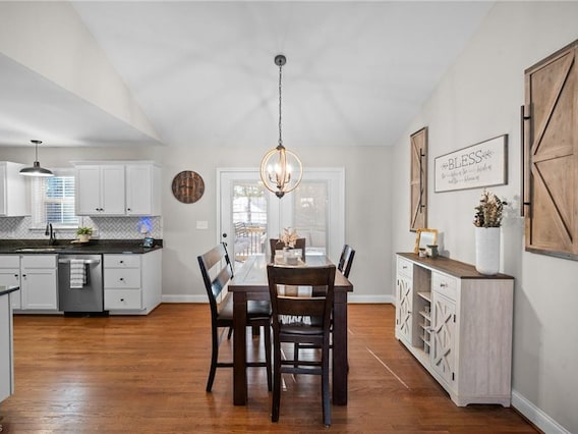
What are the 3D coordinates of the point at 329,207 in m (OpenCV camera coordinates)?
(0.59, -0.14, 5.07)

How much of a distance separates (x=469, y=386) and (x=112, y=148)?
5.17m

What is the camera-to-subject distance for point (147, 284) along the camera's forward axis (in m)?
4.57

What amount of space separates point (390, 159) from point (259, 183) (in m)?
1.96

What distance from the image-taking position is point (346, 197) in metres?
5.06

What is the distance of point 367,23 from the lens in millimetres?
3017

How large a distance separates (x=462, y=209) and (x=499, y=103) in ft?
3.07

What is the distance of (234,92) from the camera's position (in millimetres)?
3942

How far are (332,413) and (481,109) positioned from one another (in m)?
2.66

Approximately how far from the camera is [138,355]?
3.31m

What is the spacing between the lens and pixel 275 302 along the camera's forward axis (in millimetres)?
2257

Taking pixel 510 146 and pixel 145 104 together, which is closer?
pixel 510 146

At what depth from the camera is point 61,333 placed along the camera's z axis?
3851 millimetres

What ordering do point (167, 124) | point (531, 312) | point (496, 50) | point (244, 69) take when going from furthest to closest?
point (167, 124), point (244, 69), point (496, 50), point (531, 312)

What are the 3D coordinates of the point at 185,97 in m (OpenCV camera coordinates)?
(-1.21, -1.39, 3.99)

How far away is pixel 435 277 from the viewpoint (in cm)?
286

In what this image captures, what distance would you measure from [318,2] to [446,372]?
3090 millimetres

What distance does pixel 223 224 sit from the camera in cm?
509

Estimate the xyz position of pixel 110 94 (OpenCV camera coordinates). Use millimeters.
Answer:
(-1782, -1222, 3394)

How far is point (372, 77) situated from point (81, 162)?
3945 millimetres

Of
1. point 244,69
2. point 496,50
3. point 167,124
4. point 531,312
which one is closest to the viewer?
point 531,312

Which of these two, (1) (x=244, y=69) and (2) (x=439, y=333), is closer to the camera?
(2) (x=439, y=333)

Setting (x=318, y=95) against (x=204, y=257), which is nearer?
(x=204, y=257)
